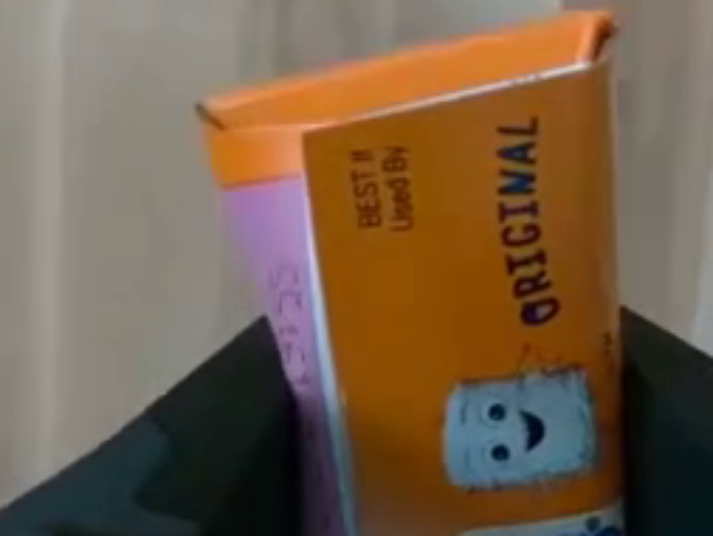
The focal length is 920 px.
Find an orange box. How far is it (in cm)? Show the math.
Pixel: (410, 165)
Endpoints: (286, 367), (618, 348)
Apparent size = √((618 − 286)² + (367 − 348)²) = 333 px
Real size ≈ 3.0 cm
Distance = focal length × real size / apparent size = 920 × 3.0 / 333 = 8.3 cm
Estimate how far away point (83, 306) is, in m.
0.26
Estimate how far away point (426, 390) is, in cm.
7.9
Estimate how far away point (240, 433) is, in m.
0.07
